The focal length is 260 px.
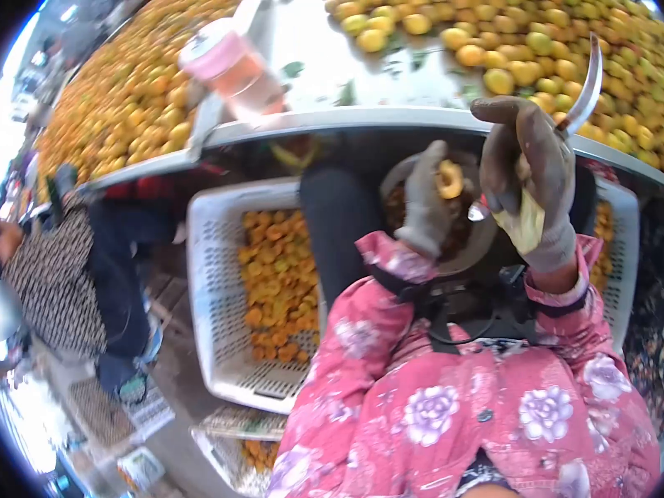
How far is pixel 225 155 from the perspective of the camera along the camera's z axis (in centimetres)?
69.7

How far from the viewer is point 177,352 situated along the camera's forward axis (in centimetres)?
101.8

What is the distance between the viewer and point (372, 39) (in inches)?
11.38

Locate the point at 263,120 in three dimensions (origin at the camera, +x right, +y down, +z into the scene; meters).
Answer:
(-0.094, -0.171, 0.303)

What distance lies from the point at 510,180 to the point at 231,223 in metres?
0.738

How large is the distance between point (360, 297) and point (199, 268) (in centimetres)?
47.6

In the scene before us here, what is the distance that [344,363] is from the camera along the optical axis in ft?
0.919

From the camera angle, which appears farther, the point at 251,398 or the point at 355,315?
the point at 251,398

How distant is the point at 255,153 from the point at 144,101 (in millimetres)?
392

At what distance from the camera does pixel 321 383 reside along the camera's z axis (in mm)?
269

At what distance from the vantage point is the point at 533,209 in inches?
4.70

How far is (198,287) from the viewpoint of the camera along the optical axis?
58.6cm

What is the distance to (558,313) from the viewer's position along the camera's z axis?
0.175 metres

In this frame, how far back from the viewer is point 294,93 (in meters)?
0.342

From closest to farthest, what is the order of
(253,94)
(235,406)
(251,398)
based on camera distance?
1. (253,94)
2. (251,398)
3. (235,406)

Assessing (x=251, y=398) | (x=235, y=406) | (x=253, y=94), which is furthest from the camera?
(x=235, y=406)

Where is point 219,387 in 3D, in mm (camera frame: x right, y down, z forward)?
(-319, 385, 582)

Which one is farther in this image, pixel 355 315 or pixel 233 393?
pixel 233 393

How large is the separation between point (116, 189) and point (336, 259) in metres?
0.814

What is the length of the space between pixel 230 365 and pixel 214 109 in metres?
0.703

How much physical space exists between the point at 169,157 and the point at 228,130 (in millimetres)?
150

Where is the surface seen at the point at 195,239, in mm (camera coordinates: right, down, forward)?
(-347, -23, 578)
